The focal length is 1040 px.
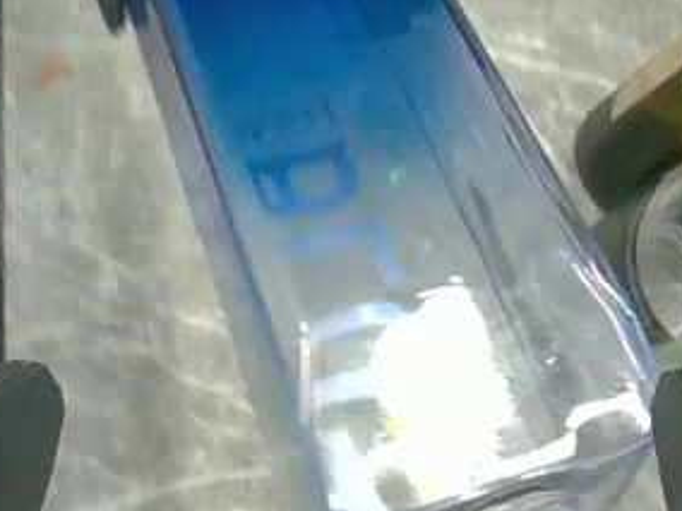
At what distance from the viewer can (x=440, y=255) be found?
0.187m

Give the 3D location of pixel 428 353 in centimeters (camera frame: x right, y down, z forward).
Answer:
(1.5, 1.7, 17.7)

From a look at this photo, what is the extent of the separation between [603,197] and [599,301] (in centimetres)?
40.4

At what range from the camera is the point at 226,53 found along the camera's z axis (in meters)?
0.211

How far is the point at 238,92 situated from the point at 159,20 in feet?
0.089

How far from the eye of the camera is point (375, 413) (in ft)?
0.564

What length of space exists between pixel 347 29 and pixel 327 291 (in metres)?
0.061

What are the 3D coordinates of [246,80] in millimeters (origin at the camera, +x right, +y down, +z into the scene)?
(-19, -35, 208)

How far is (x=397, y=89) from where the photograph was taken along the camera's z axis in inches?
8.13

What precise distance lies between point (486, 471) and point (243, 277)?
2.21 inches

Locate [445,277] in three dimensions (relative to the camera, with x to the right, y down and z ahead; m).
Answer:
(0.019, 0.004, 0.185)

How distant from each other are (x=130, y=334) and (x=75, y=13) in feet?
0.559

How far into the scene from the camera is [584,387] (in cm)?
17.2

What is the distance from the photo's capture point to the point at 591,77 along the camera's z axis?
596 mm

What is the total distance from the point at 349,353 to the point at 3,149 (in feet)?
1.279

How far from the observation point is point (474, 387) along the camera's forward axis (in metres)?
0.173

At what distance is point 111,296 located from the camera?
51.7 centimetres

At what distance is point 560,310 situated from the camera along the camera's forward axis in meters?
0.180
